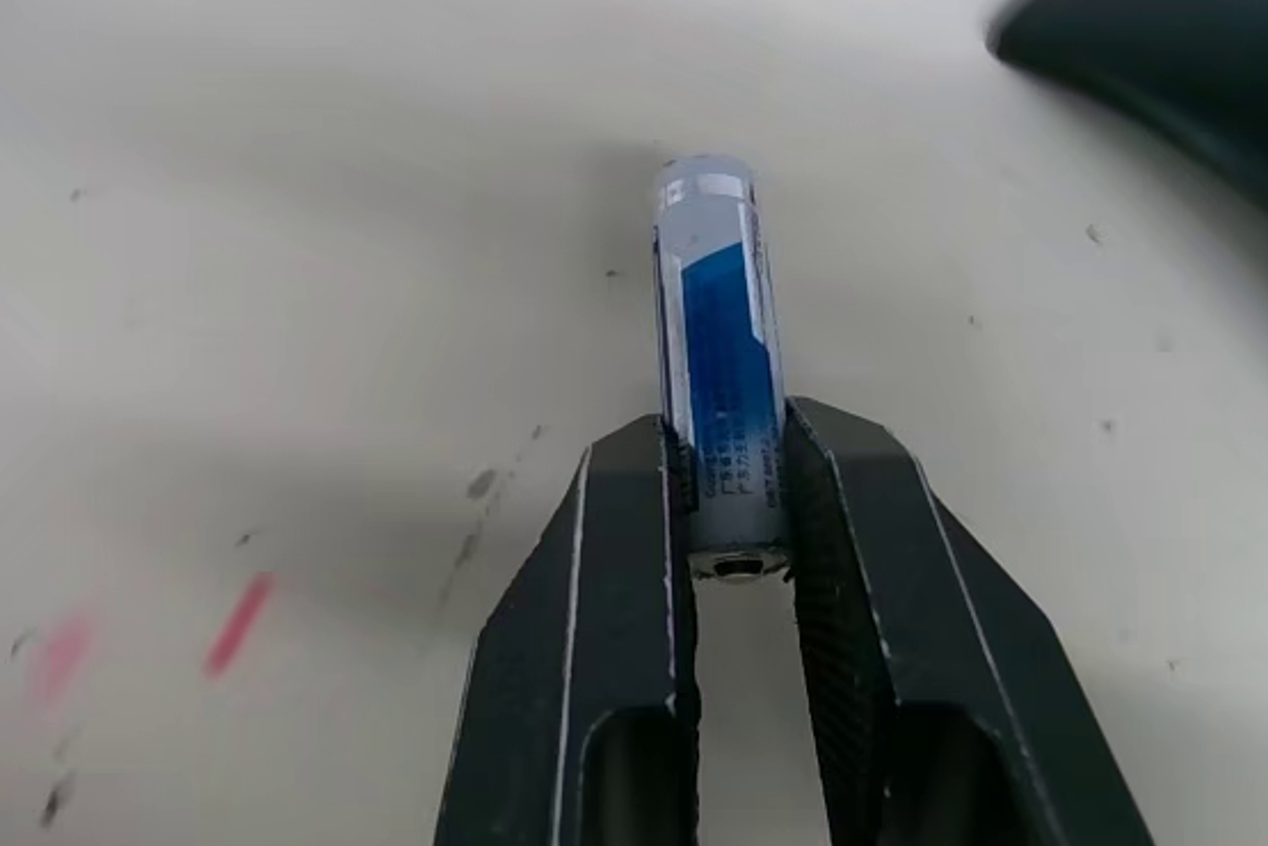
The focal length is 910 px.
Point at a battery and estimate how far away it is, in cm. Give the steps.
Location: (723, 401)
Opposite edges: (660, 371), (779, 362)
Size in the image = √((779 − 660)² + (371 − 362)²) = 119 px
Physical size ≈ 1.3 cm
Distance = focal length × physical size ÷ size in the image = 910 × 1.3 ÷ 119 = 9.9 cm
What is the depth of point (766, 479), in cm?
8.9
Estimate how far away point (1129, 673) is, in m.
0.11
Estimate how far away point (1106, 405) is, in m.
0.12
